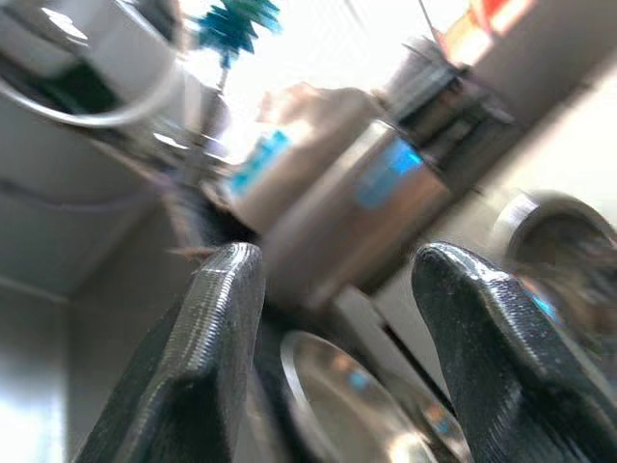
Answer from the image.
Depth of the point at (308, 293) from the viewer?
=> Approx. 0.441 m.
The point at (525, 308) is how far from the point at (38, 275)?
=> Approx. 0.584 m.
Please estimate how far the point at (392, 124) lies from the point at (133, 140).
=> Approx. 0.324 m.
